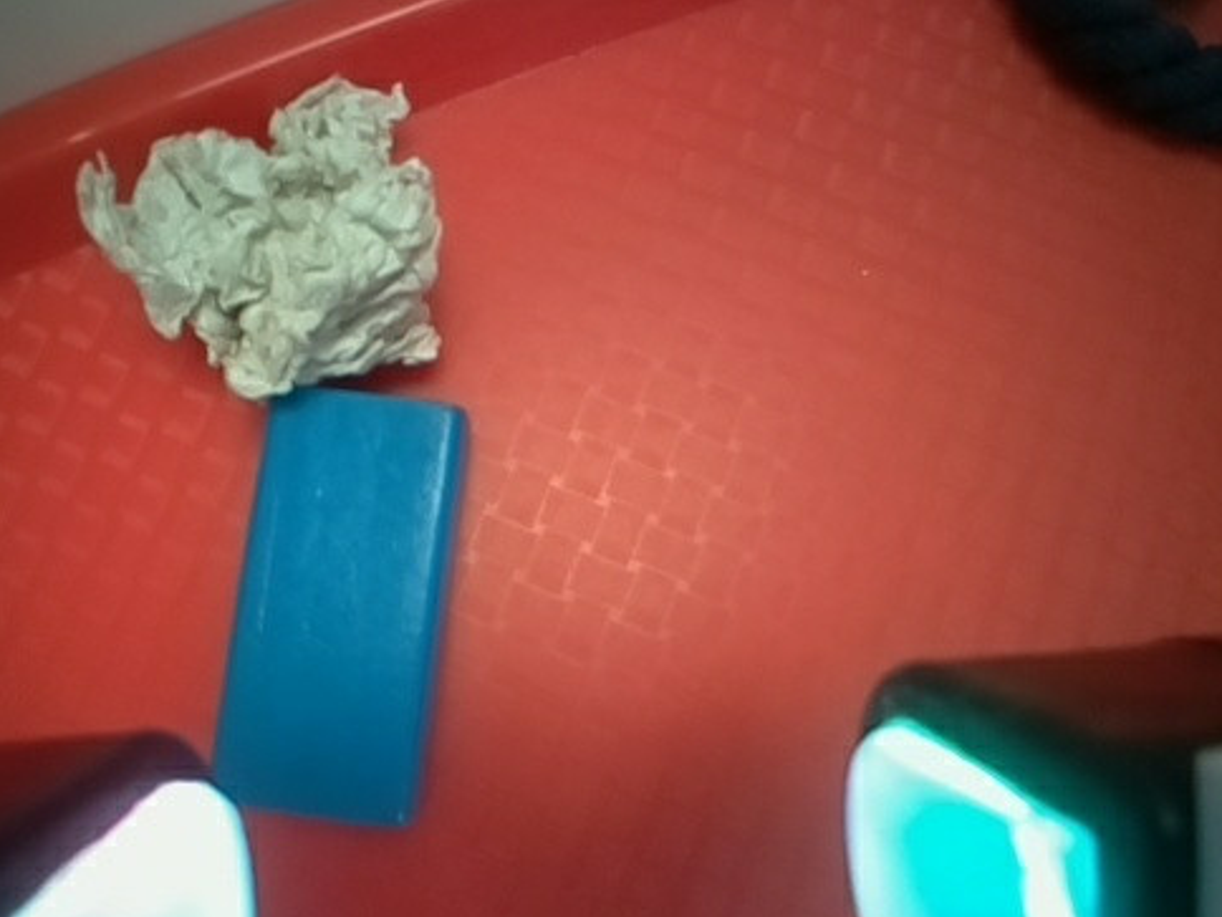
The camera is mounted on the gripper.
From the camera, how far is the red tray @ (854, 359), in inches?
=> 5.5 in
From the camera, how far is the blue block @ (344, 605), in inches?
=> 4.7 in
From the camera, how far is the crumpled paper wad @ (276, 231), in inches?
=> 4.5 in
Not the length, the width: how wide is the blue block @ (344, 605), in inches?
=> 1.2 in
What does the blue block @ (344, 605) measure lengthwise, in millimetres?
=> 61 mm
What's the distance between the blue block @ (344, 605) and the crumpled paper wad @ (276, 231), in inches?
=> 2.1 in
